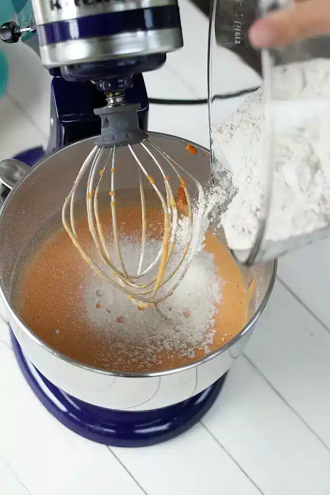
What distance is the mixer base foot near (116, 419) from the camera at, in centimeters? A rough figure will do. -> 61 centimeters
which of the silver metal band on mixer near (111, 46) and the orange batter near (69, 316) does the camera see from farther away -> The orange batter
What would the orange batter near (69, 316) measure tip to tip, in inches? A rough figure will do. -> 8 inches
